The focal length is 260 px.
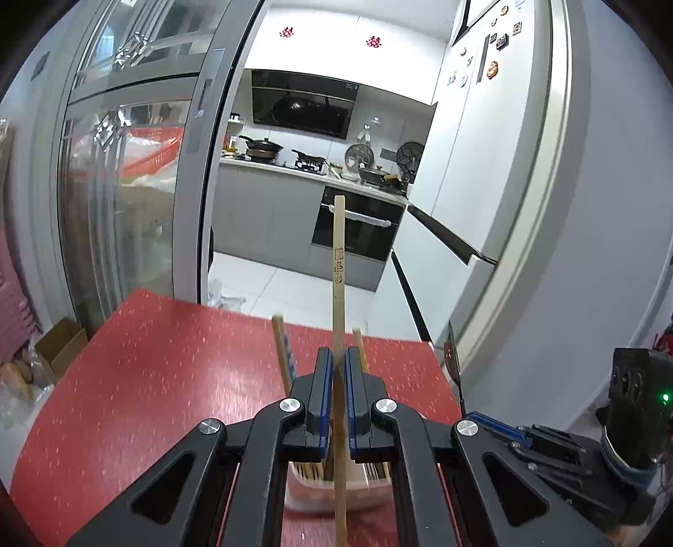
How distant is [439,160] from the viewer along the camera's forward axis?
0.934 meters

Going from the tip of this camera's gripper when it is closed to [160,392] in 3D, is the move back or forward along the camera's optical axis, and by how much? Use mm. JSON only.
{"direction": "forward", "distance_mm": 179}

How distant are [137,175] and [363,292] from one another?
1755mm

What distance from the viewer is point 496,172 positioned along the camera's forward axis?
50.6 centimetres

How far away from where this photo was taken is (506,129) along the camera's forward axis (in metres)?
0.457

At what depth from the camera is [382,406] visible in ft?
0.251

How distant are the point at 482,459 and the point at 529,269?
18.82 inches

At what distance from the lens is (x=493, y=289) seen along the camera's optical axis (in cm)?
46.6

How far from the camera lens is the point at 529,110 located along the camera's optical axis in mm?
368

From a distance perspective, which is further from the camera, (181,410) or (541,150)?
(541,150)

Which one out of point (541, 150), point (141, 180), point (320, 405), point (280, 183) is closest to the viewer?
point (320, 405)

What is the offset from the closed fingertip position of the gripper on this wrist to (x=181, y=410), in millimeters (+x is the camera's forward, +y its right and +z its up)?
(168, -232, -146)

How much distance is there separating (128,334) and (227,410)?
0.265m

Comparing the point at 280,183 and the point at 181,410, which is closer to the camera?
the point at 181,410

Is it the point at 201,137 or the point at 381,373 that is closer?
the point at 201,137

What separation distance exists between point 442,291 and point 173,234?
0.701 meters

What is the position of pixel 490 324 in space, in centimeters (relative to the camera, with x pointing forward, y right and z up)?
(46.0, 30.4, -7.4)

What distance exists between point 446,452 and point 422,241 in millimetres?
990

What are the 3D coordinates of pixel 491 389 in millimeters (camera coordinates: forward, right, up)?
(538, 382, -255)

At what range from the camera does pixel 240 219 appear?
1.868m

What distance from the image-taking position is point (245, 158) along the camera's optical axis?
1.818 metres

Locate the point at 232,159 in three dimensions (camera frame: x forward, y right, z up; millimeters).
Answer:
(1673, -812, 966)

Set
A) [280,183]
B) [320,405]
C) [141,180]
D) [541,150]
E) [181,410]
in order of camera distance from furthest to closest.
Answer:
[280,183]
[141,180]
[541,150]
[181,410]
[320,405]

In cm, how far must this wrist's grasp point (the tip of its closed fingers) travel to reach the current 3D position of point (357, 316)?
162.0

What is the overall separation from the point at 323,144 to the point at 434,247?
1699 millimetres

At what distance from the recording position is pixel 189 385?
1.129 ft

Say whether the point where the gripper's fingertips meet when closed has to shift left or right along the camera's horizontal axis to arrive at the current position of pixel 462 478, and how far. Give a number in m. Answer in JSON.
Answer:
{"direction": "right", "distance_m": 0.033}
